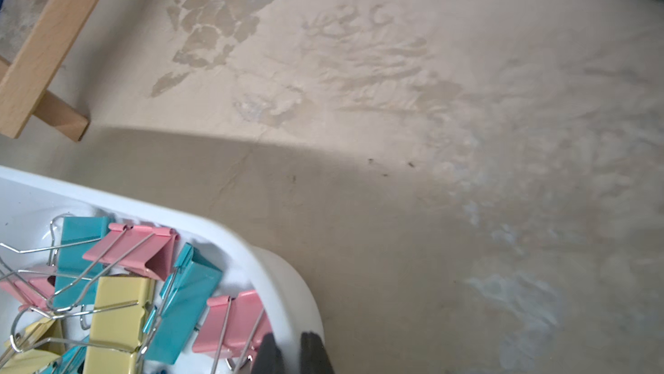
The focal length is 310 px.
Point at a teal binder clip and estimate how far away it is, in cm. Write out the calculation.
Pixel: (192, 283)
Edge pixels: (162, 299), (199, 318)
Size in the image = sqrt((199 - 162)^2 + (318 - 299)^2) = 42 px
Physical size ≈ 2.0 cm
Distance from the camera = focal length * physical size / size in the image = 310 * 2.0 / 42 = 14.8 cm
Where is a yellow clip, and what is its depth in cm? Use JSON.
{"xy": [102, 362], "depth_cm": 15.2}
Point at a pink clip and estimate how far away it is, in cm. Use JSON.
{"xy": [150, 260], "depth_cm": 15.8}
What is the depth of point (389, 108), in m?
0.159
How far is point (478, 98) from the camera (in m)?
0.145
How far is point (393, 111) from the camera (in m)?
0.158
